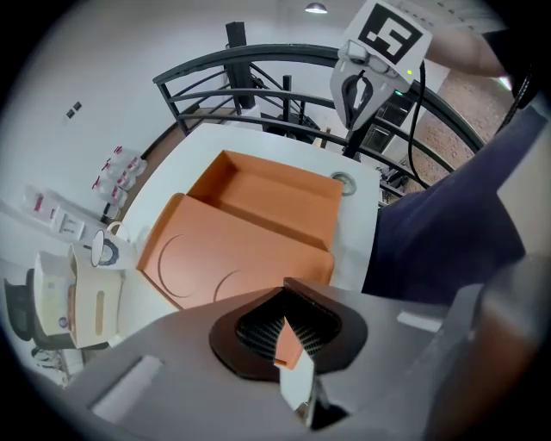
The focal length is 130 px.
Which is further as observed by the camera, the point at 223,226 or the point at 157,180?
the point at 157,180

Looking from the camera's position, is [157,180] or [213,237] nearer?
[213,237]

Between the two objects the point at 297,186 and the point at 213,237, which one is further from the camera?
the point at 297,186

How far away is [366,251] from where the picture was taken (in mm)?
212

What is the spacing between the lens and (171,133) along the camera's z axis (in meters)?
1.56

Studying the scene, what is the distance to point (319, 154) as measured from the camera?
30.4 centimetres

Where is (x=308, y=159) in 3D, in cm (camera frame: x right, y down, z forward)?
(7.6, -14.3, 29.6)

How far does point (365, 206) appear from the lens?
0.813 ft

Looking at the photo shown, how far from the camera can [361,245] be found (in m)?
0.22

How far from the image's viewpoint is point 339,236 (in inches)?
8.82

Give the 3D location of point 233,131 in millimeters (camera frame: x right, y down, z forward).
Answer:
(-135, -272, 350)

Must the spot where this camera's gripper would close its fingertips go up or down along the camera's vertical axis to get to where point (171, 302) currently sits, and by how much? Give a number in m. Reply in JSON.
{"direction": "down", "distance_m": 0.050}

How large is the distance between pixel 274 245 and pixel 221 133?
1.320ft

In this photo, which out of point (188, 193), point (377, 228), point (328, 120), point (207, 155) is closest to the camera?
point (188, 193)

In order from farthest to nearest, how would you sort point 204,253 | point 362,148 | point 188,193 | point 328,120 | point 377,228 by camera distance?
1. point 328,120
2. point 362,148
3. point 377,228
4. point 188,193
5. point 204,253

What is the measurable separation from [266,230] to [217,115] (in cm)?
105.1

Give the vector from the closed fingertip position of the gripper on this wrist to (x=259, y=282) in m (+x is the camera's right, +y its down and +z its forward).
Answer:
(-0.027, 0.016, 0.022)

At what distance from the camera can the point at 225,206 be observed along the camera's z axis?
0.24m

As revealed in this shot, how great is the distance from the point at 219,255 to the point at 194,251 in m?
0.04

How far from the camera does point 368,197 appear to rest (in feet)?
0.84

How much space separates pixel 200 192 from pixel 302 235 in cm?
20.2

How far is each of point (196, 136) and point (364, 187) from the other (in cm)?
52.2

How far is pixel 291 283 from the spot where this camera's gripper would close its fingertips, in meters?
0.008

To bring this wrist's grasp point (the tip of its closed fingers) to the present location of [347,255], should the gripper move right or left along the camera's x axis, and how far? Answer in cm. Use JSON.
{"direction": "right", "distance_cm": 11.7}

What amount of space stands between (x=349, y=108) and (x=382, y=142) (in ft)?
9.83

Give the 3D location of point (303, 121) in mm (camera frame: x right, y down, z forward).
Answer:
(532, -1982, 2248)

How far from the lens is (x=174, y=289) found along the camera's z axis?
12.6cm
